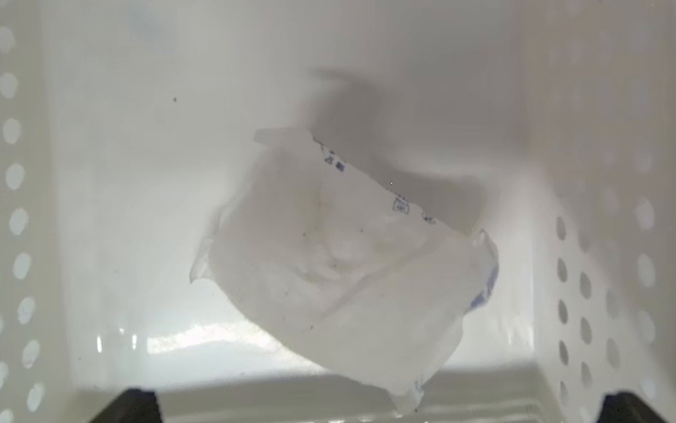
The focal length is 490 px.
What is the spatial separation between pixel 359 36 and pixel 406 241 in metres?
0.08

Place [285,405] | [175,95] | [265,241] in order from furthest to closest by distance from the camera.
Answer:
[285,405] → [175,95] → [265,241]

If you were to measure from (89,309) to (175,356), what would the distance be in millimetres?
38

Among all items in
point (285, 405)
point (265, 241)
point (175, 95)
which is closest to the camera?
point (265, 241)

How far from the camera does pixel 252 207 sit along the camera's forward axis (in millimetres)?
174

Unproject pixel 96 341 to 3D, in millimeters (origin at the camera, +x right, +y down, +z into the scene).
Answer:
(-96, 47, 211)

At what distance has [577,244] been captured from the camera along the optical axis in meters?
0.17

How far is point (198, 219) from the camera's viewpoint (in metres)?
0.20

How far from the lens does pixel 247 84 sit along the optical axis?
19.1 centimetres

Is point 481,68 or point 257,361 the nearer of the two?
point 481,68

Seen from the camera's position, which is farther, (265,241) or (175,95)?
(175,95)

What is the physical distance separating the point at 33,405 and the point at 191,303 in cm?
5.9

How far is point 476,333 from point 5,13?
0.21 meters

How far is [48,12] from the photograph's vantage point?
0.19 m

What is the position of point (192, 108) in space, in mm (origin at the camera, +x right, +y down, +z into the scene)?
(-57, -39, 193)

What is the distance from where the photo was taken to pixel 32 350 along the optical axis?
190 mm

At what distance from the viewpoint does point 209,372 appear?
21.4cm

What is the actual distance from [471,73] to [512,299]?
8.9 cm

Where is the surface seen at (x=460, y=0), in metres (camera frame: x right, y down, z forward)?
(0.049, -0.078, 0.181)

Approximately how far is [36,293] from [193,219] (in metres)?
0.06

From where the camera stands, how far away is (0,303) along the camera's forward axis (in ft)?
0.57

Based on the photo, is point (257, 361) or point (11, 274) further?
point (257, 361)

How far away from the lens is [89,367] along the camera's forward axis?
0.21 meters
